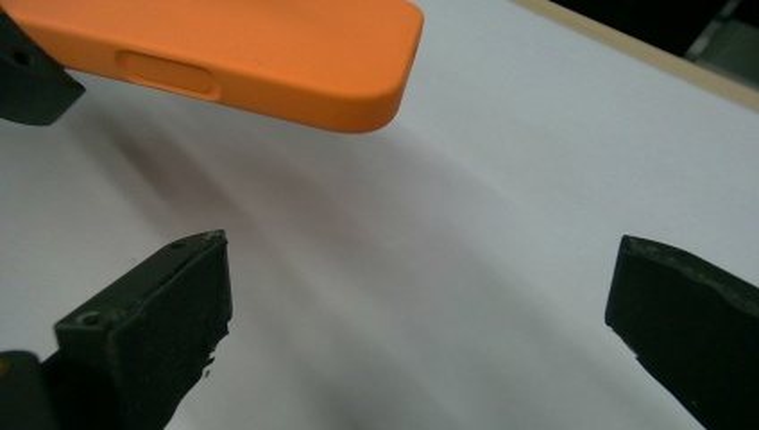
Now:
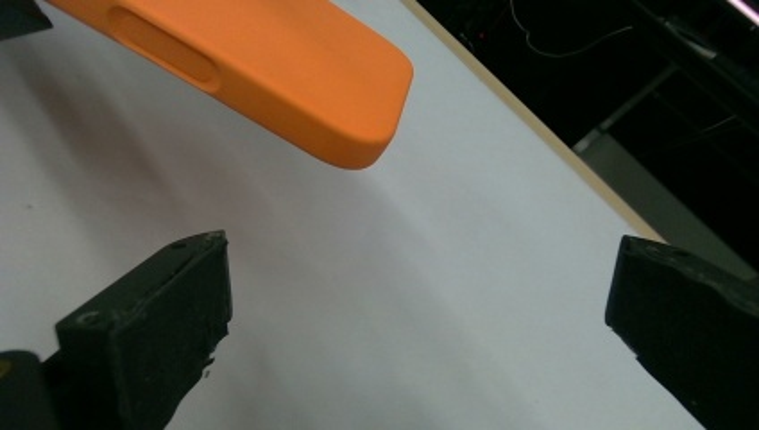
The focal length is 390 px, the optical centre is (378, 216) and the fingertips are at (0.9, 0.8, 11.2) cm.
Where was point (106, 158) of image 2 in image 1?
[181, 193]
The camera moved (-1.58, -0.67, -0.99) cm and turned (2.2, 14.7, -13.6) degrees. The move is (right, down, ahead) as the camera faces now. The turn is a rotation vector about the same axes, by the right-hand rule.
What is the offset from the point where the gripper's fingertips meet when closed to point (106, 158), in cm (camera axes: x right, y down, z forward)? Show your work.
In image 1: (181, 193)
Lens distortion: small
Without the rotation = (181, 193) rotated by (-2.2, -14.7, 13.6) degrees = (47, 138)
Parallax in x = 47 - 106 = -59 px
Pixels from centre = 47 - 378 = -331 px
Depth = (focal length · move right - pixels from centre · move ahead) / parallax = (390 · (-1.58) - (-331) · (-0.99)) / (-59) = (-616.2 - 327.69) / (-59) = -943.89 / (-59) = 16.0 cm
Right of the camera = (x - centre x) · depth / focal length = (106 - 378) · 16.0 / 390 = -11.2 cm
Down from the camera = (y - centre y) · depth / focal length = (158 - 216) · 16.0 / 390 = -2.4 cm
From the fingertips = (right, down, depth) - fingertips = (-11.2, -2.4, 16.0) - (0.9, 0.8, 11.2) = (-12.1, -3.2, 4.8) cm
Between the fingers? no
